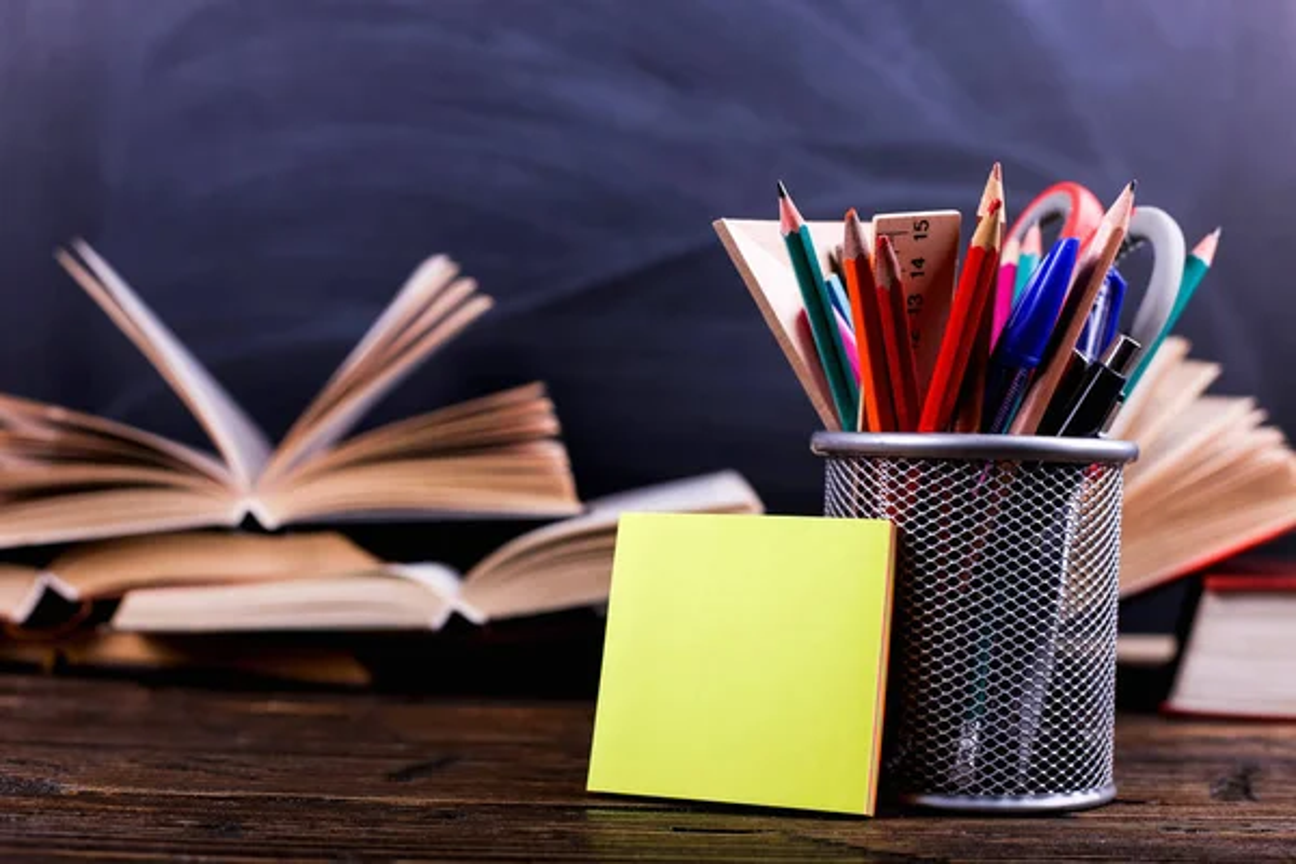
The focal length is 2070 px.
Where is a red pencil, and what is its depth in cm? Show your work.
Pixel: (964, 322)
Endpoints: (932, 430), (999, 201)
Apparent span = √((999 - 932)² + (430 - 201)²) = 239 px
True span ≈ 6.4 cm
Depth = focal length × true span / apparent span = 2070 × 6.4 / 239 = 55.4 cm
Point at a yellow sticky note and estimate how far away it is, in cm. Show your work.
Pixel: (746, 662)
Endpoints: (649, 793), (847, 519)
Apparent span = √((847 - 649)² + (793 - 519)²) = 338 px
True span ≈ 9.4 cm
Depth = focal length × true span / apparent span = 2070 × 9.4 / 338 = 57.6 cm
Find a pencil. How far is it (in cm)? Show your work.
Pixel: (1076, 312)
Endpoints: (1022, 433), (1132, 182)
Apparent span = √((1132 - 1022)² + (433 - 182)²) = 274 px
True span ≈ 7.4 cm
Depth = focal length × true span / apparent span = 2070 × 7.4 / 274 = 55.9 cm
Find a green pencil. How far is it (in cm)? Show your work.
Pixel: (819, 312)
Endpoints: (780, 182), (854, 430)
Apparent span = √((854 - 780)² + (430 - 182)²) = 259 px
True span ≈ 7.3 cm
Depth = focal length × true span / apparent span = 2070 × 7.3 / 259 = 58.3 cm
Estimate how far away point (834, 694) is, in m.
0.564
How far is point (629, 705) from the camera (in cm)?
58.7
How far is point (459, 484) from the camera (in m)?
0.796
